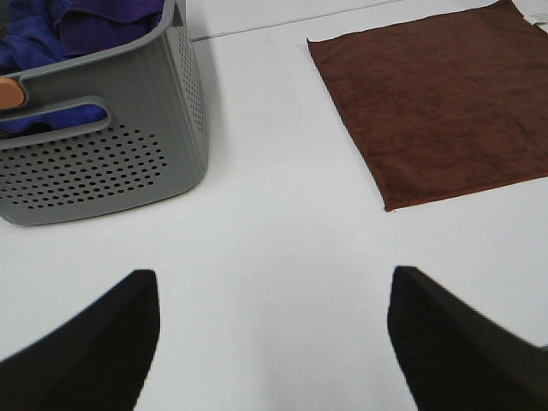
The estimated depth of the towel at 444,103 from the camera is 21.3 inches.
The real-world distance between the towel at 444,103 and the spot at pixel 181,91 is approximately 13.3 inches.
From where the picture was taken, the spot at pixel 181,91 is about 15.5 inches away.
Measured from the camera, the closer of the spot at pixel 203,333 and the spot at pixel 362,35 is the spot at pixel 203,333.
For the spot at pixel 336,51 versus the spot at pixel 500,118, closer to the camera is the spot at pixel 500,118.
